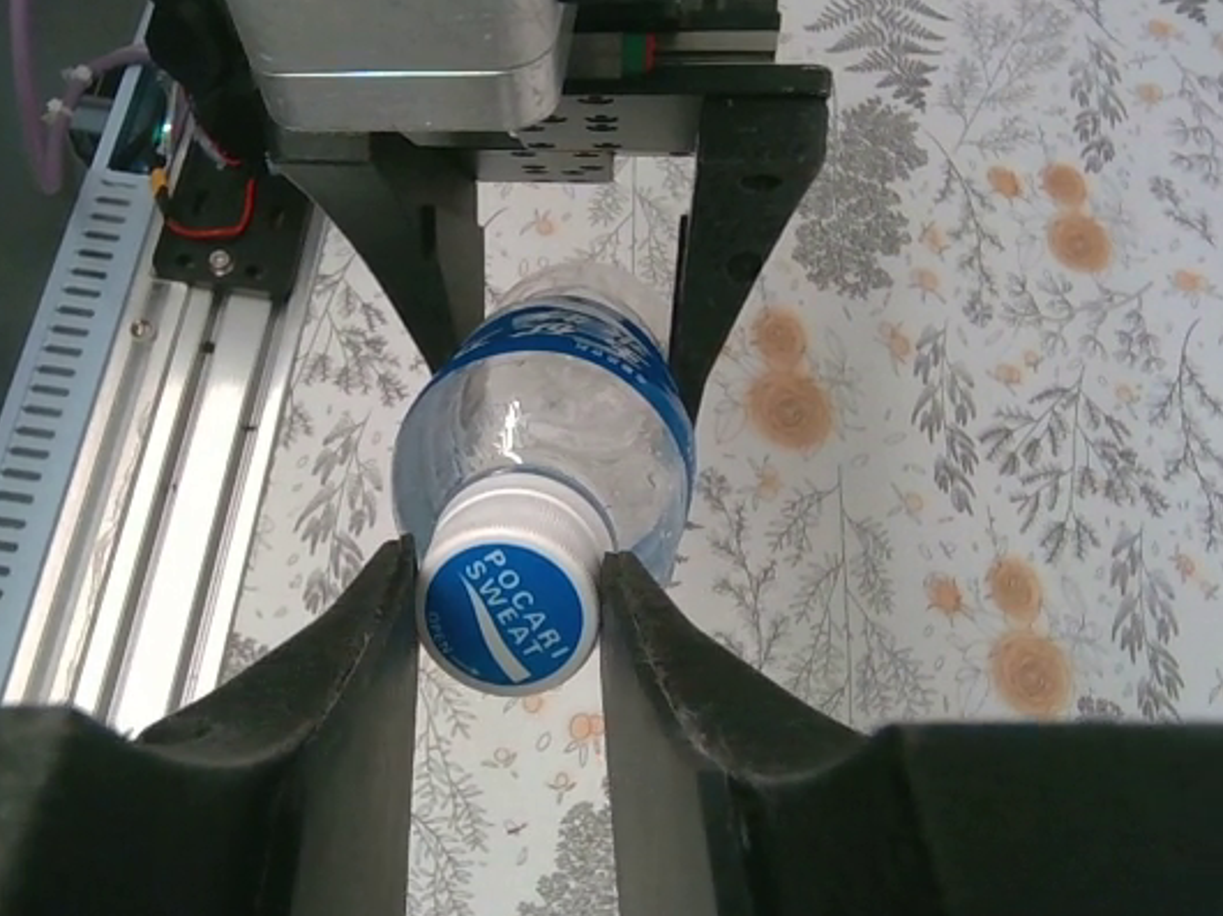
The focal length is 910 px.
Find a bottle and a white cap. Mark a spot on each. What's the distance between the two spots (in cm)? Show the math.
Bottle: pixel (545, 455), depth ~ 16.4 cm
White cap: pixel (508, 573), depth ~ 13.6 cm
Gap across the image ~ 1.9 cm
Depth gap = 16.4 - 13.6 = 2.8 cm
Straight-line distance = sqrt(gap across the image**2 + depth gap**2) = sqrt(1.9**2 + 2.8**2) = 3.4 cm
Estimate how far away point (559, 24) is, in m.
0.12
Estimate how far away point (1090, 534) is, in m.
0.47
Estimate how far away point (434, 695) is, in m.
0.41
